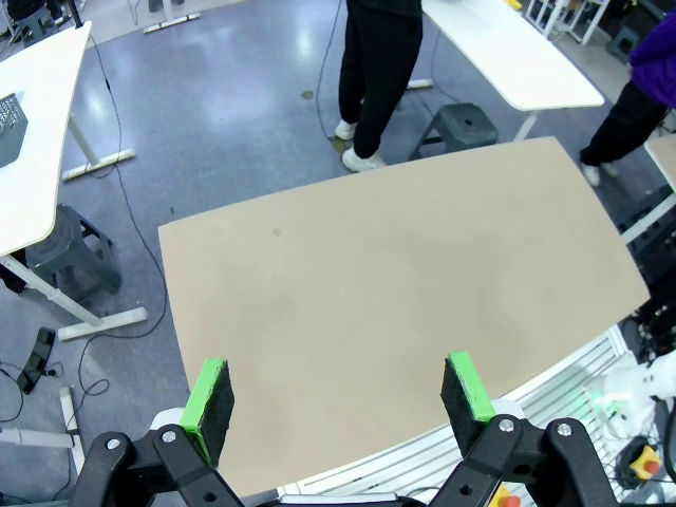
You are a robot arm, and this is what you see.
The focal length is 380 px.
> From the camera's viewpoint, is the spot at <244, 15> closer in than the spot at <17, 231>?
no
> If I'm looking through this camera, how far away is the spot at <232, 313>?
around 29.2 inches
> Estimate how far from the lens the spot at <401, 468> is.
around 29.9 inches
